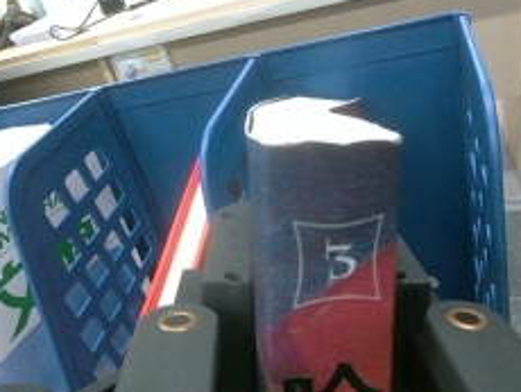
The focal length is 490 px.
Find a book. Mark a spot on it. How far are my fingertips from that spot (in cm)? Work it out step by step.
Where the fingertips would meet: at (289, 236), depth ≈ 11.2 cm
Book: at (322, 155), depth ≈ 6.3 cm
Ahead = object depth - fingertip depth = 6.3 - 11.2 = -4.9 cm
Right of the fingertips ≈ 0.0 cm
Down from the fingertips ≈ -1.3 cm
Total distance = √(ahead² + right² + down²) = √((-4.9)² + 0.0² + (-1.3)²) = 5.1 cm
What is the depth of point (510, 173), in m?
1.603
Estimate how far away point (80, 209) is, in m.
0.218
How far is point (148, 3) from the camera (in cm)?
163.7
